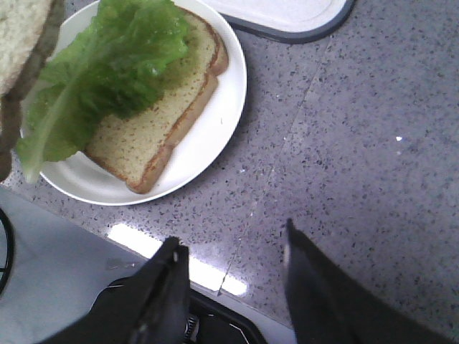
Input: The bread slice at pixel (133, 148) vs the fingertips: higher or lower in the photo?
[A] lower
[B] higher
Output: B
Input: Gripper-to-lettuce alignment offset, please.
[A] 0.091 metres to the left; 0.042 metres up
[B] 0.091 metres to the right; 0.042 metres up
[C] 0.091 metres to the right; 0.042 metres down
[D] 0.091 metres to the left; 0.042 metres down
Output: A
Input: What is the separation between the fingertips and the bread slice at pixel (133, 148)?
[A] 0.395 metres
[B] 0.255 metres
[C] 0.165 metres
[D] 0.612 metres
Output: C
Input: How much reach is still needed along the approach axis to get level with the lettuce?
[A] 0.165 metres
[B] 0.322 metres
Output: A
